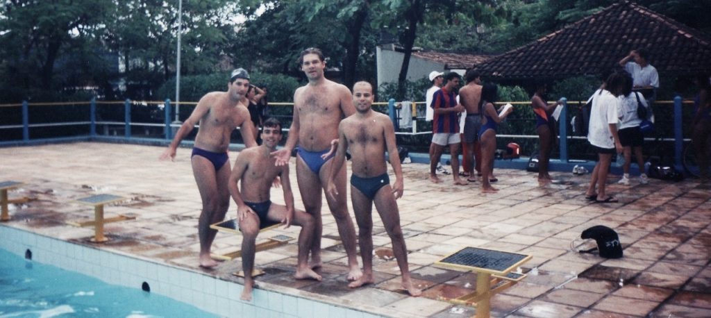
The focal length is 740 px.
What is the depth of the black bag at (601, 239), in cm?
643.8
